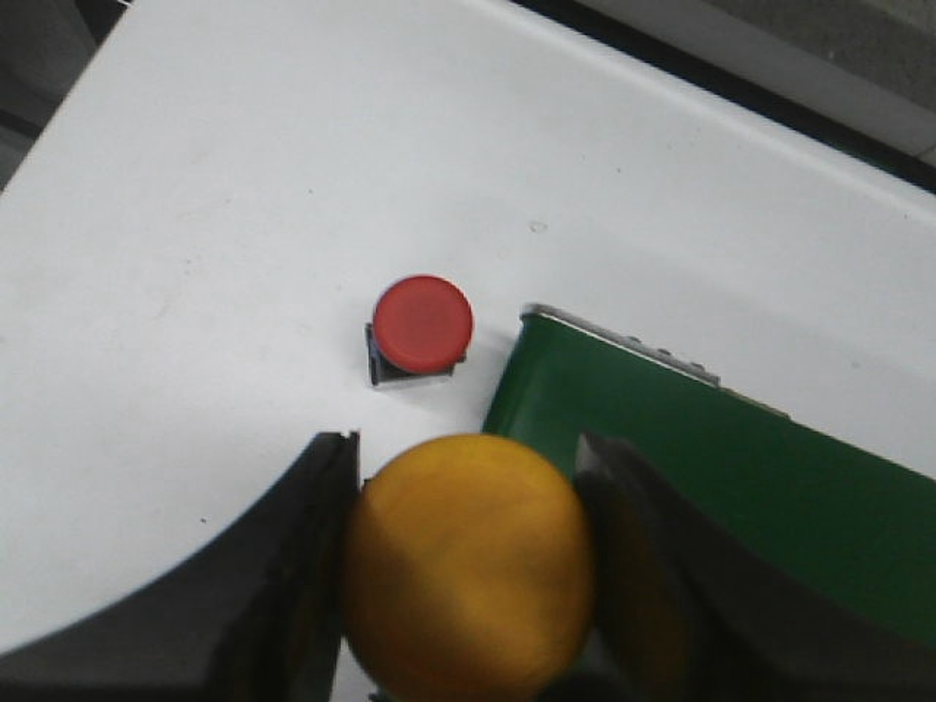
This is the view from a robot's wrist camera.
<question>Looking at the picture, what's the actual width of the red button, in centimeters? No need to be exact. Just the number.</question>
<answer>4</answer>
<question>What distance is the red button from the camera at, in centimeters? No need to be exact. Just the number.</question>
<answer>27</answer>
